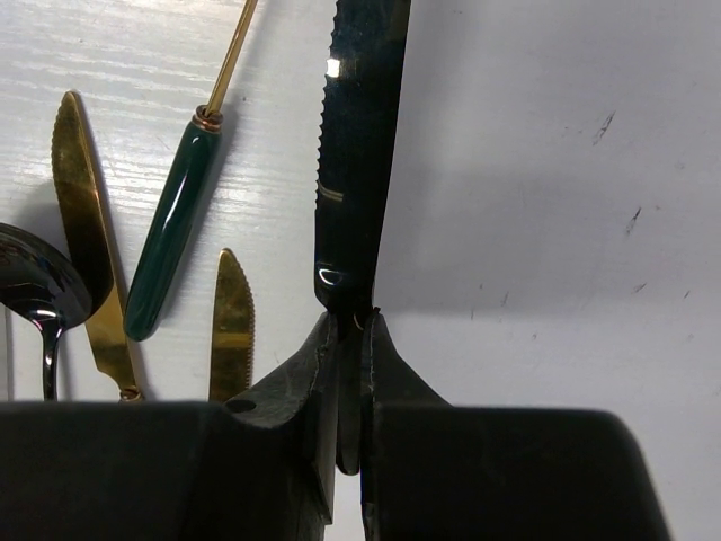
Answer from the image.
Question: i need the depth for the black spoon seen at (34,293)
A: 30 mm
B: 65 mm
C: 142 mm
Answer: C

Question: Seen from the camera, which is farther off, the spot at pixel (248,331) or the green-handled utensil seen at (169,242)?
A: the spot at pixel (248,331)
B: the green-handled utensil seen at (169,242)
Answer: A

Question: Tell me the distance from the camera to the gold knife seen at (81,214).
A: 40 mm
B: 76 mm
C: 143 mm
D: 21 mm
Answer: C

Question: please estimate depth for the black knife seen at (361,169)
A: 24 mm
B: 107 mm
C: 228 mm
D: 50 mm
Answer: B

